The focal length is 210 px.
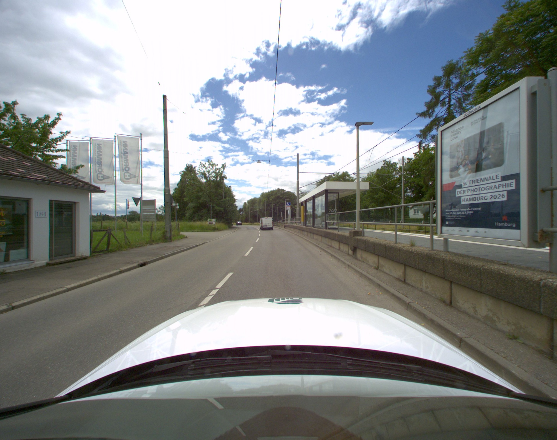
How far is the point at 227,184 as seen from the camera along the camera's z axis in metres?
49.4

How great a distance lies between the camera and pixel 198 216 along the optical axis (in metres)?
39.7

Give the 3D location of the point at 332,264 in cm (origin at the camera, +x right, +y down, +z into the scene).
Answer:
(167, 151, 694)

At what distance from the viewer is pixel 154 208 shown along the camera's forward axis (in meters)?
16.6

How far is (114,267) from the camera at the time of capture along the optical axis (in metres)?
6.86

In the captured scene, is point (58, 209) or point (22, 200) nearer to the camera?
point (22, 200)

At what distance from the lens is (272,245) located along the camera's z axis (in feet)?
42.4

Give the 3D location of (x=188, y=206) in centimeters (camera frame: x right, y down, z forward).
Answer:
(-1897, -240, 4222)

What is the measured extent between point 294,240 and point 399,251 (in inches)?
432

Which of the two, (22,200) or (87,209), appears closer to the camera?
(22,200)

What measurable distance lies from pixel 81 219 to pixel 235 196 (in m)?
41.8

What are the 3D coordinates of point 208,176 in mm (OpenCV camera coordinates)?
(-13615, -7698, 38192)

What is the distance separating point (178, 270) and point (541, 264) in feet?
26.2

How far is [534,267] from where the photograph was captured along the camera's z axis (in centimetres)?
241

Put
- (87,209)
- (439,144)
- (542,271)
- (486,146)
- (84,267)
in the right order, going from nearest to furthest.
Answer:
(542,271), (486,146), (439,144), (84,267), (87,209)

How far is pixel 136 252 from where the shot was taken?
9.54m

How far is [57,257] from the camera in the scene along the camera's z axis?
725cm

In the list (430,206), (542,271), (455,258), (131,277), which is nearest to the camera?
(542,271)

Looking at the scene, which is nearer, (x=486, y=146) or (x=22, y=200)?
(x=486, y=146)

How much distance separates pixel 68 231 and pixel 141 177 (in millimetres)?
7318

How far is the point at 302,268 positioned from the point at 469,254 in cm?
417

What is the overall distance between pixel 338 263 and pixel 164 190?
12530 millimetres

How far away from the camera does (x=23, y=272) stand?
19.8ft
